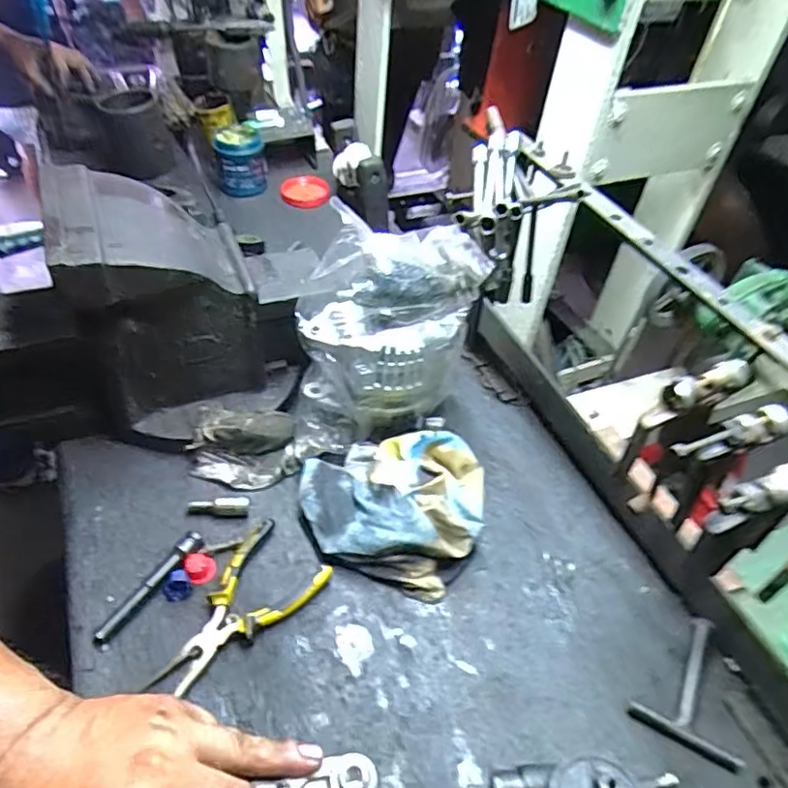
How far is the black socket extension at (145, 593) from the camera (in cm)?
60.3
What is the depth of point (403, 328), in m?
0.606
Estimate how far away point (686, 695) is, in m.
0.566
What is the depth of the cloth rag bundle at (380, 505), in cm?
67.6
